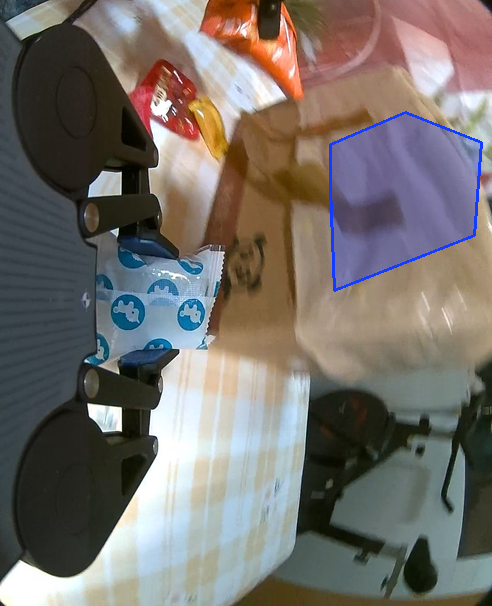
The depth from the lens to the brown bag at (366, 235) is 150 millimeters.
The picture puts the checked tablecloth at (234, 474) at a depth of 238 millimeters.
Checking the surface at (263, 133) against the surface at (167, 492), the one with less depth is the surface at (167, 492).
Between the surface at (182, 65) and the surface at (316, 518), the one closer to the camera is the surface at (182, 65).
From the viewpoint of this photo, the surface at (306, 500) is 852 millimeters away.
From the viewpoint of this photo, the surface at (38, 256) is 41 millimeters away.
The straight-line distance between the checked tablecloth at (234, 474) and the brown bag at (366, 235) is 236 millimeters.
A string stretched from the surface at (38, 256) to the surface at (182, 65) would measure 320 millimeters.
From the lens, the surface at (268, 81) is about 438 millimeters away.
